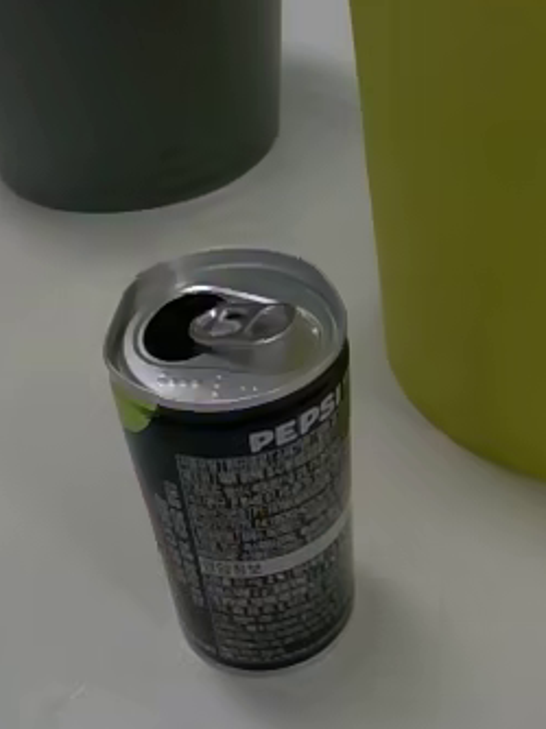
Estimate how far from the lens the can at (x=236, y=461) is. Don't guess: give NOT_FOUND if it isn't shown. about 171 mm
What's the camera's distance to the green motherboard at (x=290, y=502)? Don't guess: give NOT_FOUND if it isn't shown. NOT_FOUND
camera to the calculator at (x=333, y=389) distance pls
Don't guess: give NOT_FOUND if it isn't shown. NOT_FOUND
From this vantage point, how far off is point (x=523, y=710)? about 216 mm
What's the range from the camera to point (x=433, y=22)? about 203 mm
